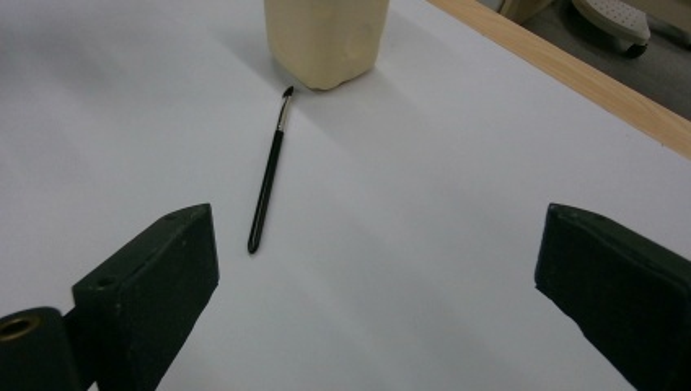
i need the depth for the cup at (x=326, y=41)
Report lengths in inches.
Approximately 10.4 in.

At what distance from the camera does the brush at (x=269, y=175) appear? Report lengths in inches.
About 10.1 in from the camera.

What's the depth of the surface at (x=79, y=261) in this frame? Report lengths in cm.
Roughly 21.2 cm.

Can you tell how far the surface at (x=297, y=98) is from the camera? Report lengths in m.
Maybe 0.306 m.

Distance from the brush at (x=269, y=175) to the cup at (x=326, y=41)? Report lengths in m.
Looks like 0.109 m.

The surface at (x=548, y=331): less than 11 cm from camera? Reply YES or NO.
NO

